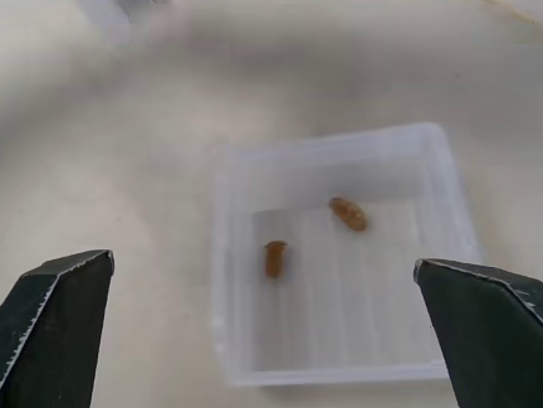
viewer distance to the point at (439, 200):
0.257 metres
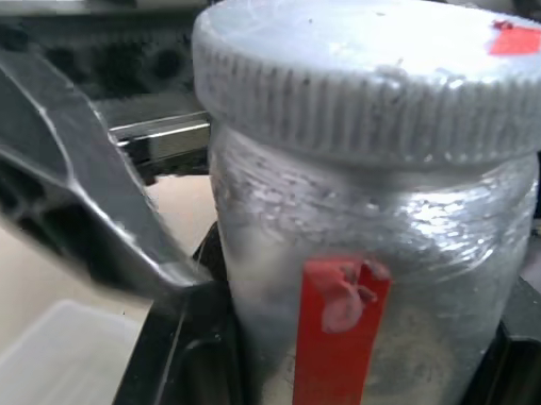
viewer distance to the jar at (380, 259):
0.052 metres
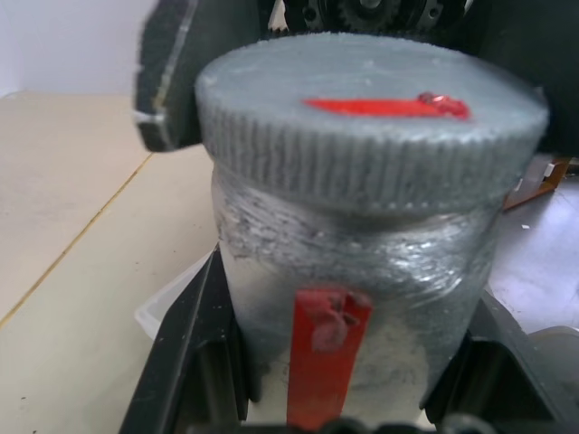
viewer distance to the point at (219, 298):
0.067 metres
